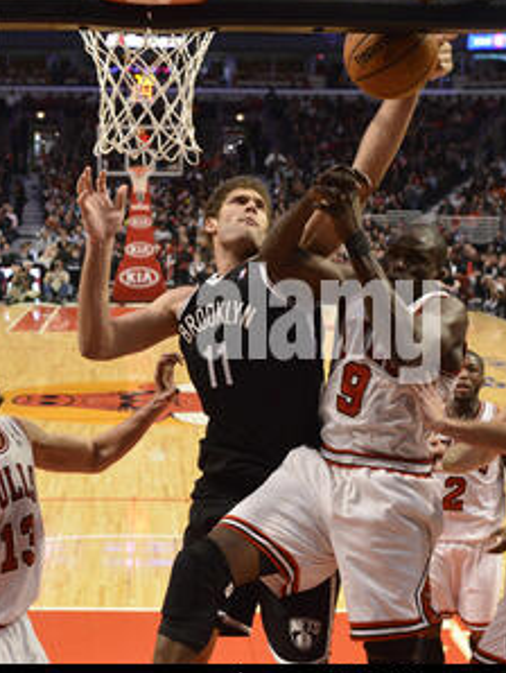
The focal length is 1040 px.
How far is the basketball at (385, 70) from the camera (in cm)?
359.4
